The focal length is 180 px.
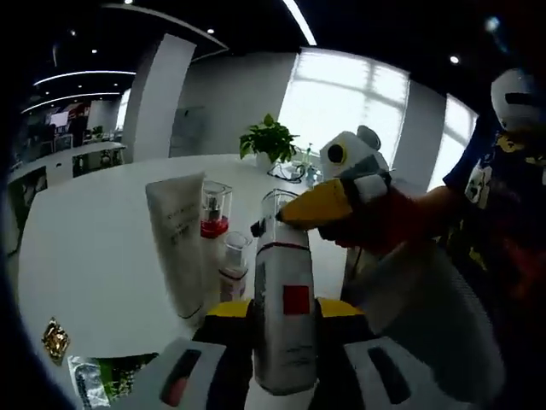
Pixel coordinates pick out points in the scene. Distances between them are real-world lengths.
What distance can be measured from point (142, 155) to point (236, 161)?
1881 millimetres

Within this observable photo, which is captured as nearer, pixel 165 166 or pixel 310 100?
pixel 165 166

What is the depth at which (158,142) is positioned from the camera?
210.9cm

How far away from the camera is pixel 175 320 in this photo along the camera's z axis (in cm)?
17.7

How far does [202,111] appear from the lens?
2585mm

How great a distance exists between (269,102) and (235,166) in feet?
5.837

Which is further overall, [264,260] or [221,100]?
[221,100]

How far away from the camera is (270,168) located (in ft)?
3.762

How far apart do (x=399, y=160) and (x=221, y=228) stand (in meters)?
2.526

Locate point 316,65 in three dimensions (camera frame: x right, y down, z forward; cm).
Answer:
(51.4, -218.0, 190.1)

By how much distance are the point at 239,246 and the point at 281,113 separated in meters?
2.597

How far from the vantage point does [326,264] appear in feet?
1.255

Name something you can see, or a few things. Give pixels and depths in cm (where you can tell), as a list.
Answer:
- desk (94, 248)
- standing tube (177, 243): 12.5 cm
- white bottle (286, 299): 8.5 cm

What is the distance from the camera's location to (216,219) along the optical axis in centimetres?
18.0

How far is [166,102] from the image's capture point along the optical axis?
1.888 metres

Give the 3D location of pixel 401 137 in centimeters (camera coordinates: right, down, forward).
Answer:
(159.7, -104.7, 184.4)

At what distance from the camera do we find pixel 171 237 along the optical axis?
4.65 inches
